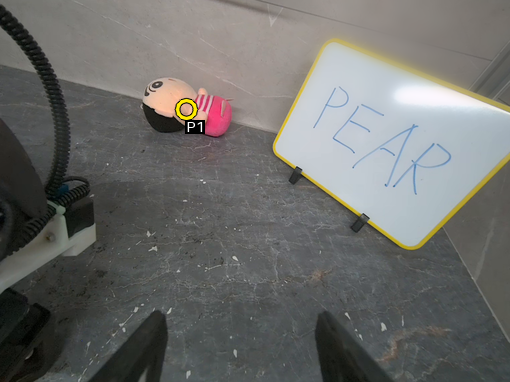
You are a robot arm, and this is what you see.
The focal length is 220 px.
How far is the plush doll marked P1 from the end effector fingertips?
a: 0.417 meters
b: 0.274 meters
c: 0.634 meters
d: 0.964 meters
a
